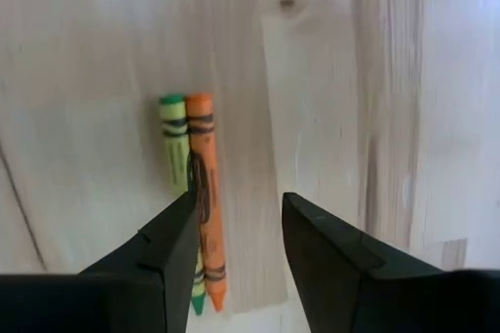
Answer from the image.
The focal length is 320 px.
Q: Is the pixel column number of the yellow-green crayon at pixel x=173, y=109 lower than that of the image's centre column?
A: Yes.
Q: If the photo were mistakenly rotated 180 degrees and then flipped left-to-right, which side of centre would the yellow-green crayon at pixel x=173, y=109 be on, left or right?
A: Left.
